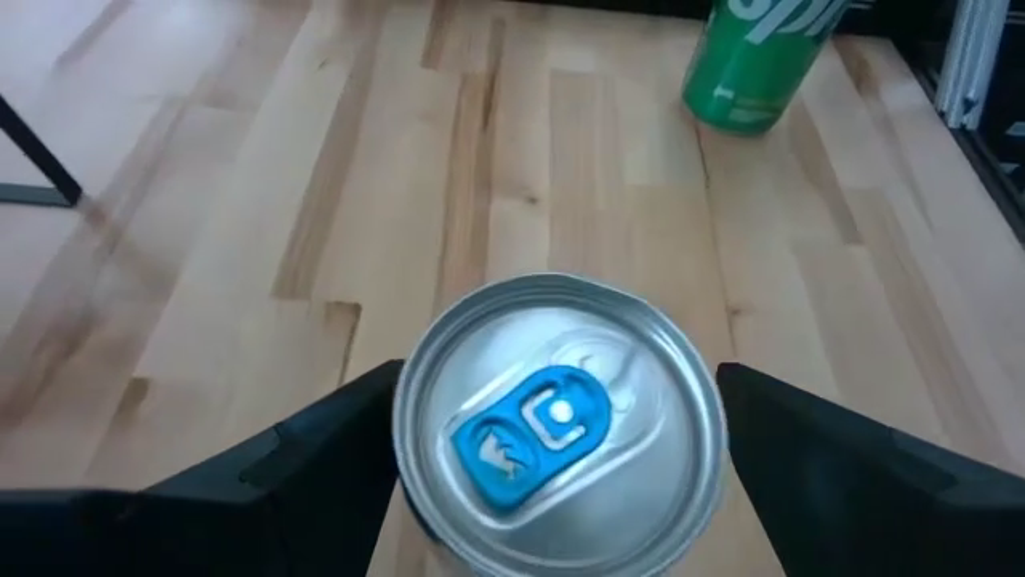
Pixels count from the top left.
Q1. Confirm or deny: the blue pull-tab is wider than 0.03 metres.
A1. Nope.

Q2. Give me the range from the camera to the blue pull-tab.
A2. 0.08 metres.

